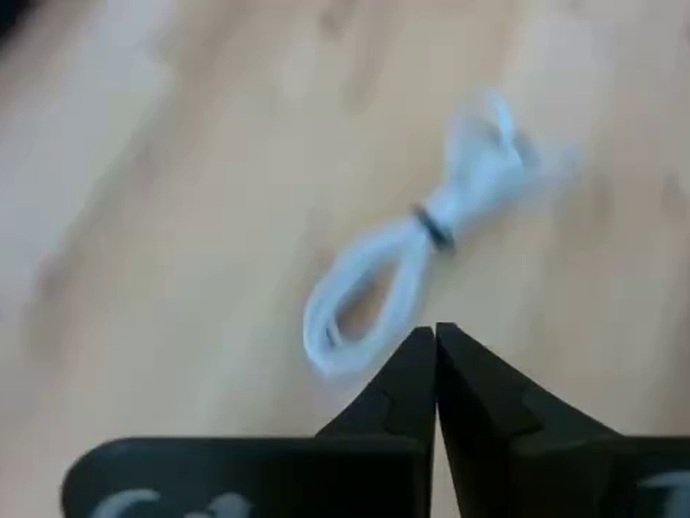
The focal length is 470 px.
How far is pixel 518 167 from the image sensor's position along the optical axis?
17.6 centimetres

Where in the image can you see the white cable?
[413,259]

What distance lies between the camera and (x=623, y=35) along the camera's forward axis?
0.189 metres

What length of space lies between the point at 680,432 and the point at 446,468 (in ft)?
0.248

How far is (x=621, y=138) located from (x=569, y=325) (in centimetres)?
7.9

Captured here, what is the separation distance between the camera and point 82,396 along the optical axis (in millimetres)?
172

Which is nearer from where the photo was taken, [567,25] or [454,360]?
[454,360]

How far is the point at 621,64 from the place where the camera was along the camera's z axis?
184 millimetres

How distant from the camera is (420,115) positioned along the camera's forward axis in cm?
19.0

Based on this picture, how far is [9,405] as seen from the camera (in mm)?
175

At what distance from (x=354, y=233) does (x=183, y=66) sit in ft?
0.377

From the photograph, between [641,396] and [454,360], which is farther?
[641,396]

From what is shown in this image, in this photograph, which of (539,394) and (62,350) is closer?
(539,394)

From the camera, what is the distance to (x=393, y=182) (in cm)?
18.2

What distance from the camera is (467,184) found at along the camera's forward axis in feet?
0.577

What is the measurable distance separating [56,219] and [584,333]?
0.680 ft

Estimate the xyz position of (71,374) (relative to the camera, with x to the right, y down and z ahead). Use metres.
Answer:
(-0.098, 0.042, 0.175)

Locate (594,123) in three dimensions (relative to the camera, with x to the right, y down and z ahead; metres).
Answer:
(0.100, -0.054, 0.177)
